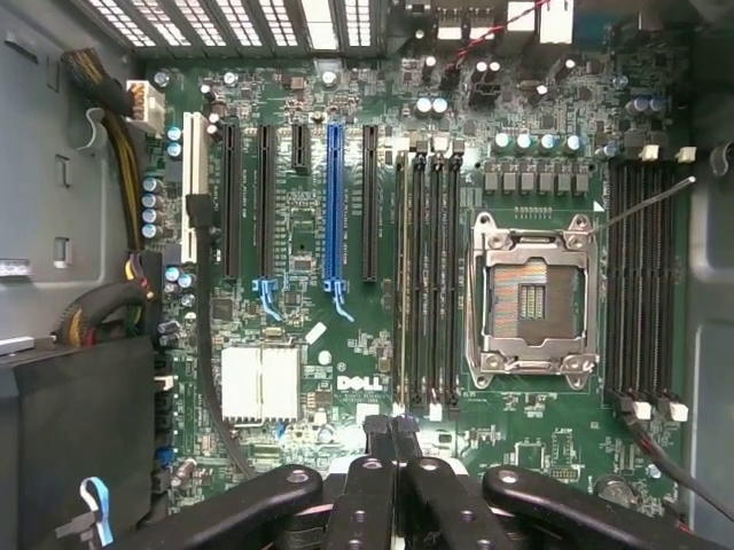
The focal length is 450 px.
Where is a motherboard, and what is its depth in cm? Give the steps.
Location: (411, 264)
Edge pixels: (165, 276), (684, 276)
Span in the image = 684 - 165 = 519 px
Actual span ~ 30.3 cm
Distance = focal length * actual span / span in the image = 450 * 30.3 / 519 = 26.3 cm
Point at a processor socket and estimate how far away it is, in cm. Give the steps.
Location: (531, 277)
Edge pixels: (531, 373), (532, 229)
Span in the image = sqrt((532 - 531)**2 + (373 - 229)**2) = 144 px
Actual span ~ 8.4 cm
Distance = focal length * actual span / span in the image = 450 * 8.4 / 144 = 26.2 cm
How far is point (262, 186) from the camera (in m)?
0.26
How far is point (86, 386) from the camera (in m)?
0.19
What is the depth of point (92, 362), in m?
0.20
